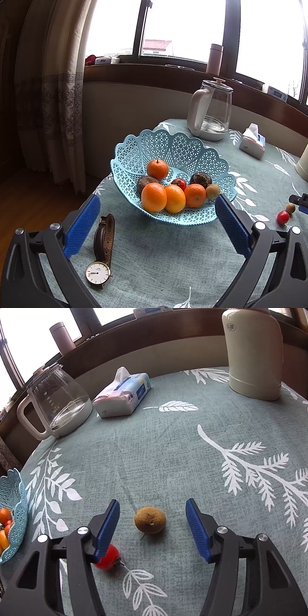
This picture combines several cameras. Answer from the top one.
Measured point to point, the wristwatch at (101,256) and point (200,72) are 72.1 cm apart.
Measured from the camera, point (243,55) sits behind the pale blue lattice basket at (205,154) by 26.5 cm.
From the viewpoint of this photo, point (145,32) is 67.3 cm away.
The camera sees the wristwatch at (101,256) at a depth of 13.3 cm.
In this photo, of point (229,70) and point (188,189), the more distant one is point (229,70).
